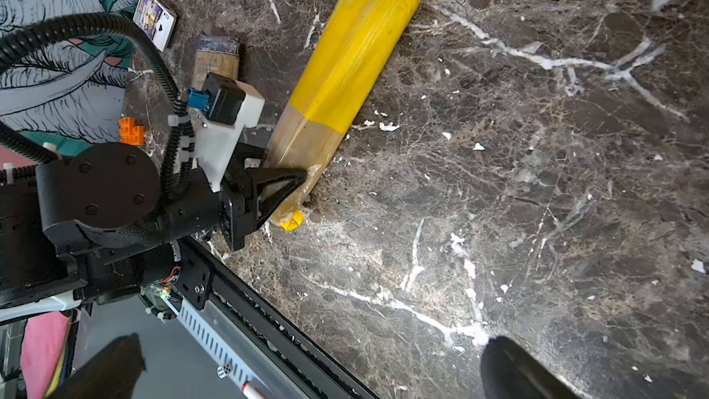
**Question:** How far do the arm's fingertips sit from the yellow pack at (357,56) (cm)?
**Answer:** 27.1

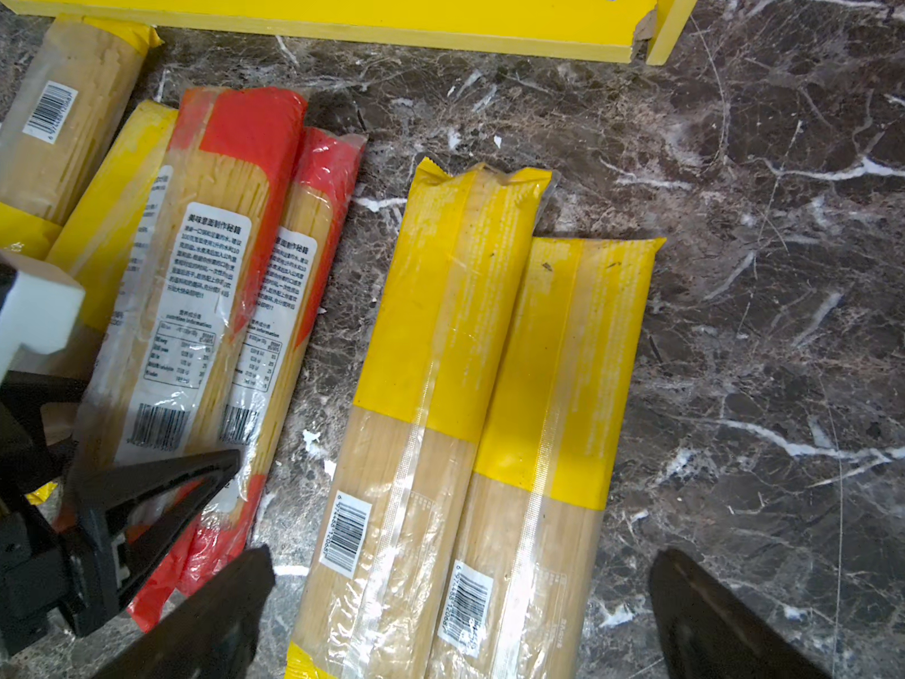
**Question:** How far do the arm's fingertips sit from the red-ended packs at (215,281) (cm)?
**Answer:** 19.2

